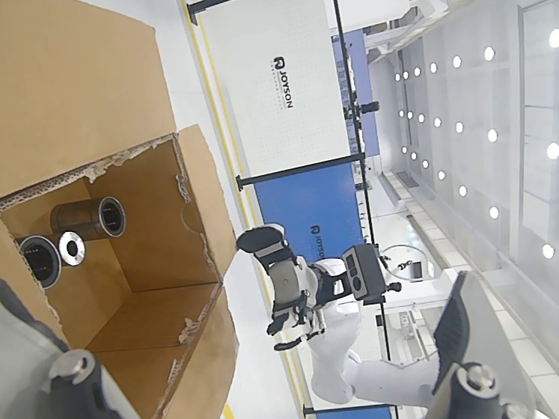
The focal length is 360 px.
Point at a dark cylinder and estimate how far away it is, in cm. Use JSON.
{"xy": [94, 219], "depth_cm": 41.5}
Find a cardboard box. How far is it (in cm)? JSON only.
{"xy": [55, 87], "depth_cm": 23.7}
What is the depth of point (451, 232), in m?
7.737
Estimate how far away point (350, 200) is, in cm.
320.3
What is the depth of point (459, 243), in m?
7.549
